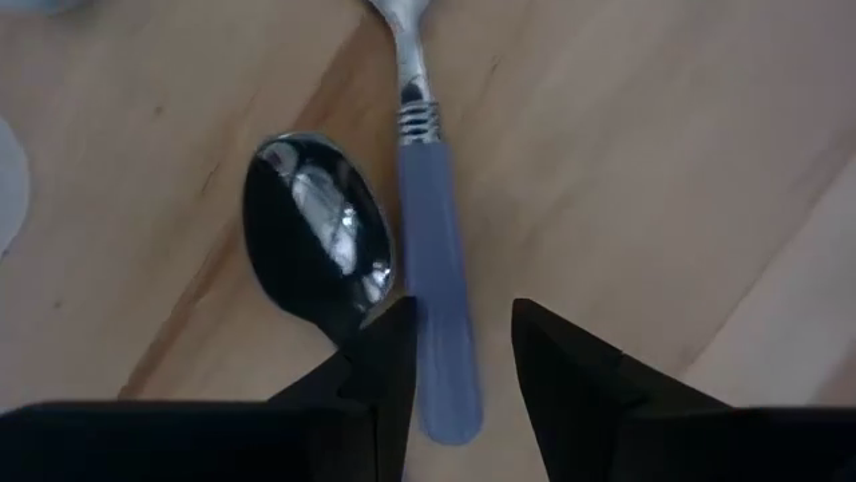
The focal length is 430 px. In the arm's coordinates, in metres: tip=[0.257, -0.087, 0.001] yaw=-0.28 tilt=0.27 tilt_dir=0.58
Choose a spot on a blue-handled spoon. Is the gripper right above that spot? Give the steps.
Blue-handled spoon: at (431, 308)
Spot straight below the gripper: (468, 318)
Offset right in the picture ≈ -0.010 m
Offset up in the picture ≈ 0.002 m
Picture right, in the arm's axes = (cos(yaw), sin(yaw)) = (cos(-0.28), sin(-0.28)) = (0.961, -0.276)
Picture up, in the arm's axes = (-sin(yaw), cos(yaw)) = (0.276, 0.961)
Move = offset right · picture right + offset up · picture up = -0.010 · (0.961, -0.276) + 0.002 · (0.276, 0.961) = (-0.009, 0.005) m
New position = tip + move = (0.257, -0.087) + (-0.009, 0.005) = (0.248, -0.082) m
Distance to move = √((-0.009)² + 0.005²) = 0.010 m
Lined up (within 0.02 m)? 0.010 < 0.02, so yes
